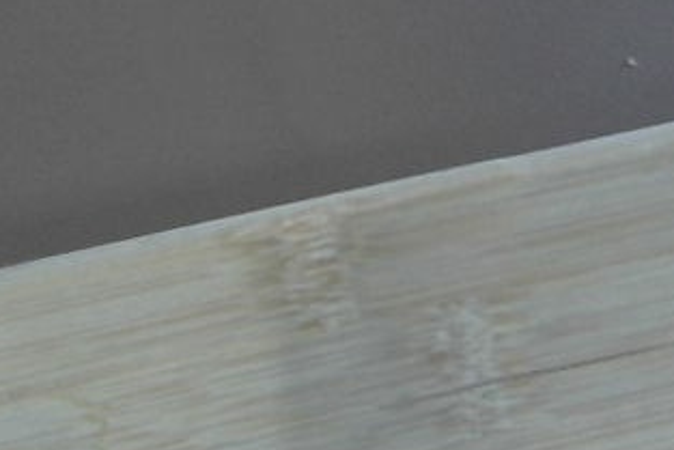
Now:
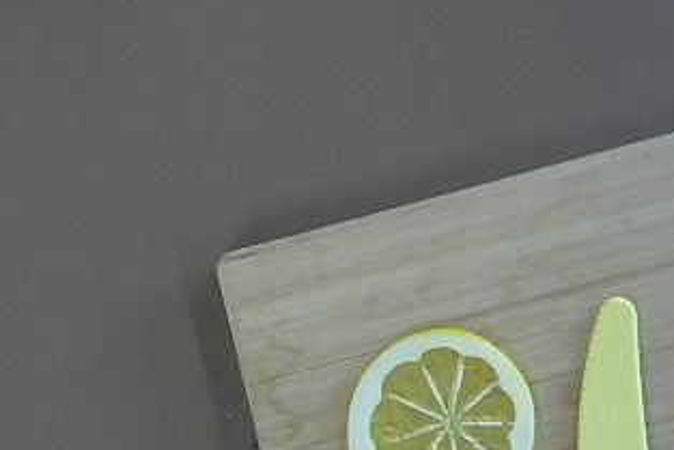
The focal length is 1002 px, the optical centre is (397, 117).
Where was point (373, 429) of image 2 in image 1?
out of view
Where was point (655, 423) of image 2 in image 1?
out of view
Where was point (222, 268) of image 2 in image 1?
out of view
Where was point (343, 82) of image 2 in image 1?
out of view
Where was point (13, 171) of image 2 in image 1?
out of view
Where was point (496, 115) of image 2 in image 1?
out of view
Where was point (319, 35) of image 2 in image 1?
out of view
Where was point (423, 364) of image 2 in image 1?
out of view
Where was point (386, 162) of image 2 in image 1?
out of view
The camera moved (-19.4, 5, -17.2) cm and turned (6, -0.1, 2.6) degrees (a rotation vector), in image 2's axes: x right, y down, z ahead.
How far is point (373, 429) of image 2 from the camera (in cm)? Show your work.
Match in image 1: out of view, so can't triangulate
Depth by eye ≈ 30.4 cm
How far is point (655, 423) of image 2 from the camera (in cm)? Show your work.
Match in image 1: out of view, so can't triangulate
Depth by eye ≈ 31.4 cm
